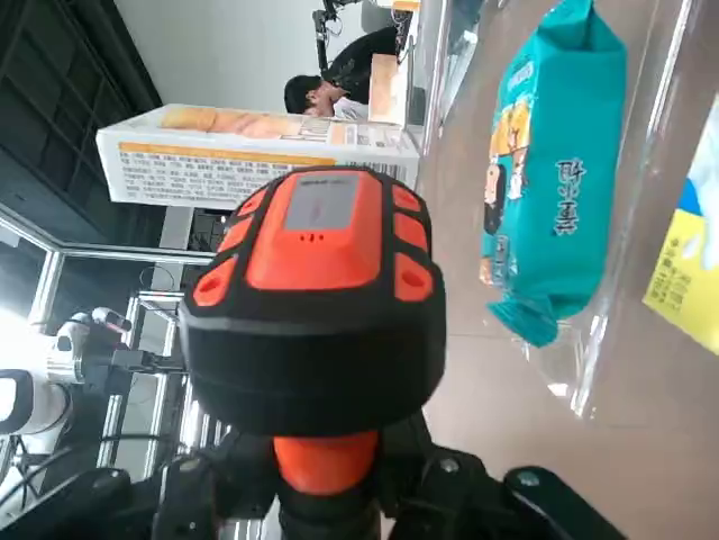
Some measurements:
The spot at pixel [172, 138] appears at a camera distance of 210mm.
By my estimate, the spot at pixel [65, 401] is 825mm from the camera.
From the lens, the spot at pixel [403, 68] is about 1399mm away.
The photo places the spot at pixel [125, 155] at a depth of 210mm.
